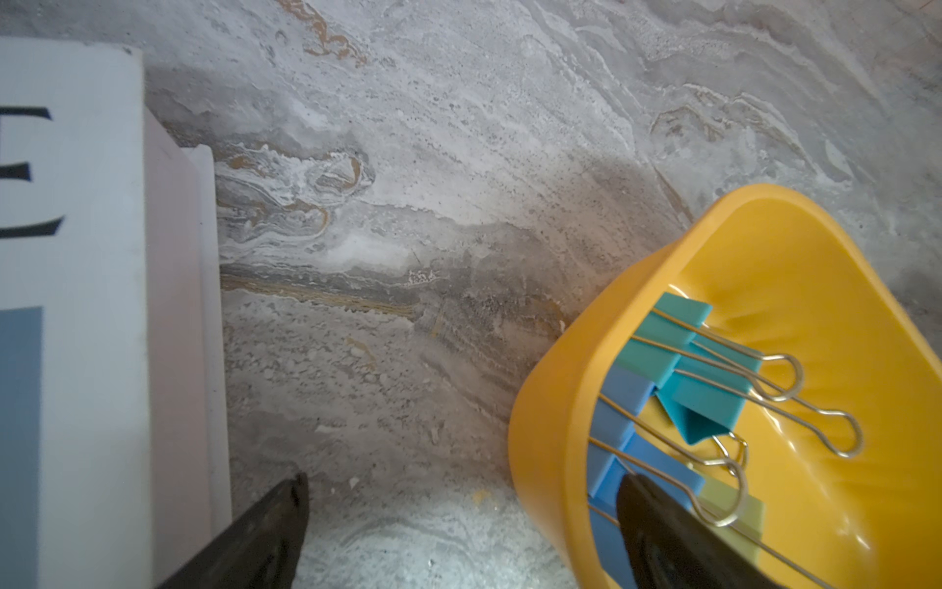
L/R offset from the gripper to the shallow mustard-yellow plastic tray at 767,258: 123mm right
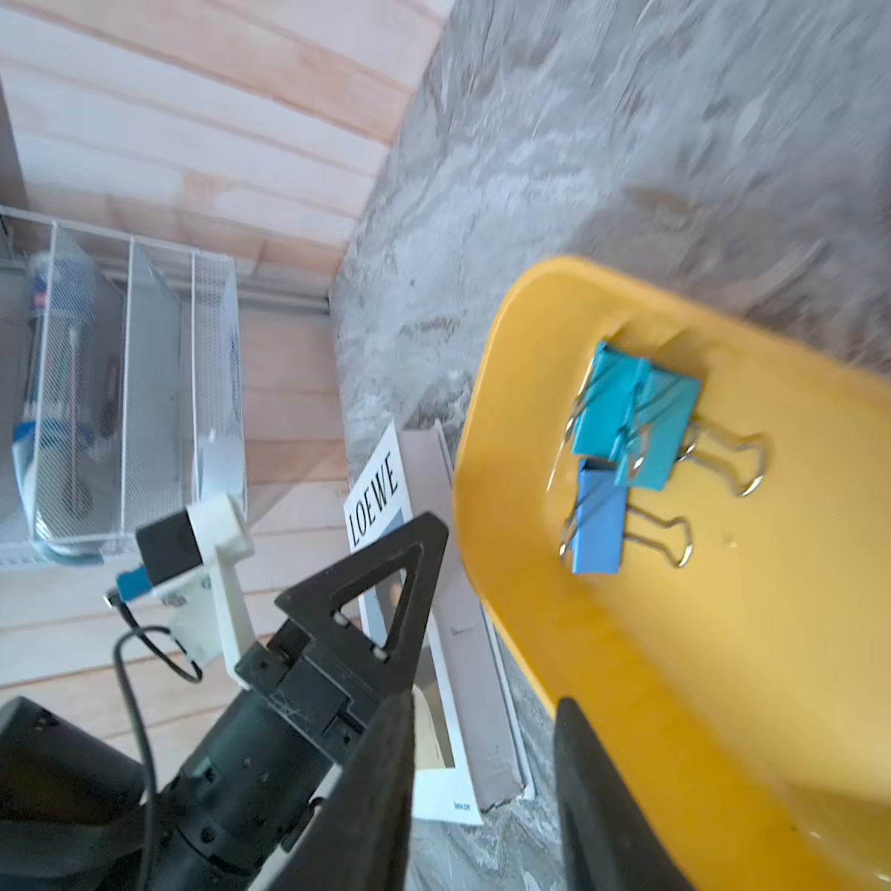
L/R offset from the gripper to the blue binder clip at 593,533: 54mm right
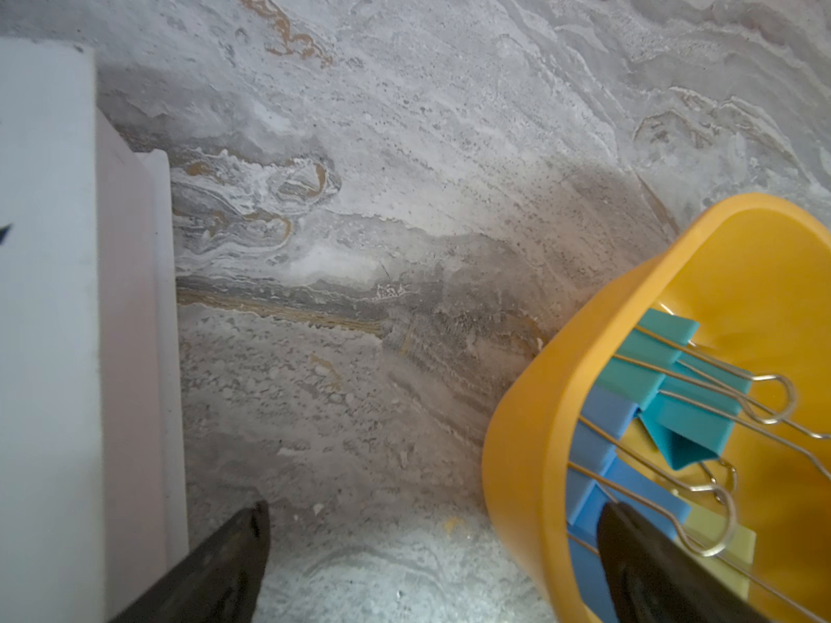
L/R offset from the gripper to the shallow mustard-yellow plastic tray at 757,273: 123mm right
